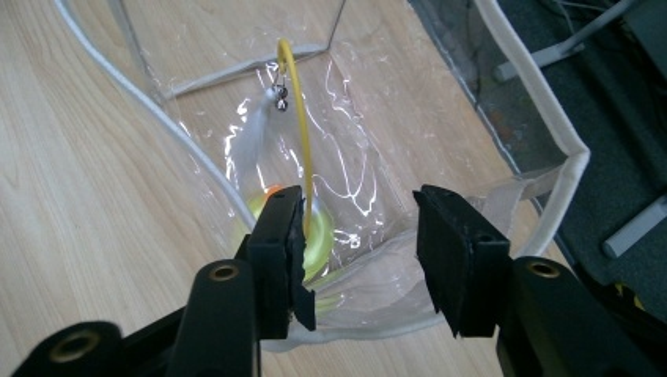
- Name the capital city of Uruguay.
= Montevideo
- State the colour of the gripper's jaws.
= Black
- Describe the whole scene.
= A black two-jawed gripper reaches over a clear, white-edged container on a pale wood-grain surface. Inside are a curved yellow rod, a white feather with small silver bells, and a round yellow-green object with a bit of orange. Dark flooring and grey metal legs can be seen to the right.
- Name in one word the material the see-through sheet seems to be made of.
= Plastic
- Distance of the white feather at (257,131) relative to the spot at (318,236)? Use m.
= 0.127
- Along the viewing direction, how far away is the spot at (318,236)? Use m.
= 0.345
